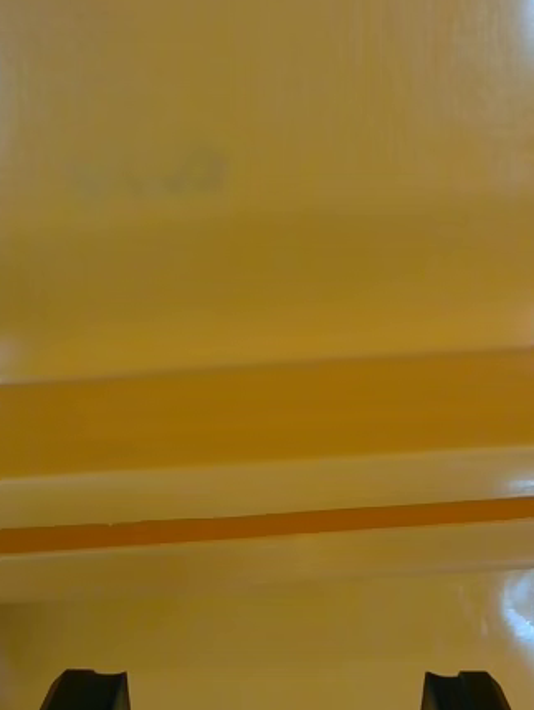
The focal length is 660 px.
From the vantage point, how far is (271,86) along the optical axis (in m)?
0.197

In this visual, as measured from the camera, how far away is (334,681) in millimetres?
261

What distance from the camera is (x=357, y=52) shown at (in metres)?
0.193

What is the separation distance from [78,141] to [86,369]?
0.074m

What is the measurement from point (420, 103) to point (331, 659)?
8.21 inches

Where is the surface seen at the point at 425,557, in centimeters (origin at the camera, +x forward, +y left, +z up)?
(17.1, -4.2, -5.4)

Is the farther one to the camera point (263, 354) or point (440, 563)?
point (263, 354)

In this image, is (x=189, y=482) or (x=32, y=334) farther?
(x=32, y=334)

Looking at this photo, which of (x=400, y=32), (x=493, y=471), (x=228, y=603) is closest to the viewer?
(x=493, y=471)

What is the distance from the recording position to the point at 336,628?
25.3 cm

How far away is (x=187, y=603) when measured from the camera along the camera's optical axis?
9.90 inches

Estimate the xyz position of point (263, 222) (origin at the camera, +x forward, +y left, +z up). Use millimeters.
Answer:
(209, 1, 42)

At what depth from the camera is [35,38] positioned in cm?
19.5

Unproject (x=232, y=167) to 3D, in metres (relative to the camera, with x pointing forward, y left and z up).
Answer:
(0.204, 0.011, 0.058)

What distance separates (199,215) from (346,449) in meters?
0.090

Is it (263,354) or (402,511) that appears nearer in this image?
(402,511)

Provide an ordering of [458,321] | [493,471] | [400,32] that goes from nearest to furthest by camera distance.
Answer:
[493,471], [400,32], [458,321]

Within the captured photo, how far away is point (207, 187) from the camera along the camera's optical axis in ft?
0.676

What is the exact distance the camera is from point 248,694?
0.865ft

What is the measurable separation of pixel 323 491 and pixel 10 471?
0.082m

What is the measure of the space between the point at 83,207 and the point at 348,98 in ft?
0.291

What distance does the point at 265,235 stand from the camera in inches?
8.27
